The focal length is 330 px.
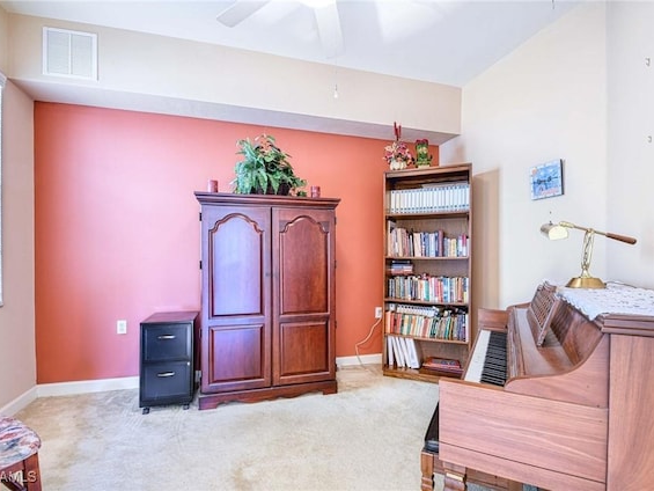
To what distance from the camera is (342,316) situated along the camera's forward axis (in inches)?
130

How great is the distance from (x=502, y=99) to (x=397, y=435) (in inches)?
106

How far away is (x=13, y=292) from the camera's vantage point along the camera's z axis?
2.30 meters

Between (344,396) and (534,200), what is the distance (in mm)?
2093

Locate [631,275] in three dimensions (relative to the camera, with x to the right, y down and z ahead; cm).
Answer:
(163, 16, 175)

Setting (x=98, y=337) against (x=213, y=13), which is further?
(x=98, y=337)

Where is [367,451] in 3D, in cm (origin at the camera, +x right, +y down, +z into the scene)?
(24, 120, 190)

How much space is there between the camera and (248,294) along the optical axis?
2472 millimetres

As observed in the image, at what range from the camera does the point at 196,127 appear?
2895mm

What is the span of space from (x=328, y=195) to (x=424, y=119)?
3.79 ft

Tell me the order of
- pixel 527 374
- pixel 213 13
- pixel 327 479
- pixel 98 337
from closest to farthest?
1. pixel 527 374
2. pixel 327 479
3. pixel 213 13
4. pixel 98 337

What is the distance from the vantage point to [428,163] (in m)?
3.02

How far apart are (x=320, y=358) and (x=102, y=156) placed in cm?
243

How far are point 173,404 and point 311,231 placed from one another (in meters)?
1.65

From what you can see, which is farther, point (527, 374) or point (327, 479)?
point (327, 479)

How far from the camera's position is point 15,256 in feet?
7.64

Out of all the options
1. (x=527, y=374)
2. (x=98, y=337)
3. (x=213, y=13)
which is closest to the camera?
(x=527, y=374)

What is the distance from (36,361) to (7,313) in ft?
1.88

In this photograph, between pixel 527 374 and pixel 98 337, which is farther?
pixel 98 337

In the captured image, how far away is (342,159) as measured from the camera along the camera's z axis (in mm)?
3298

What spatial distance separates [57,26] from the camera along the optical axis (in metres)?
2.27

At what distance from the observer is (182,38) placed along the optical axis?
250cm

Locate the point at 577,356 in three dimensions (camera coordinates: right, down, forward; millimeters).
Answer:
(787, 348, 1027)
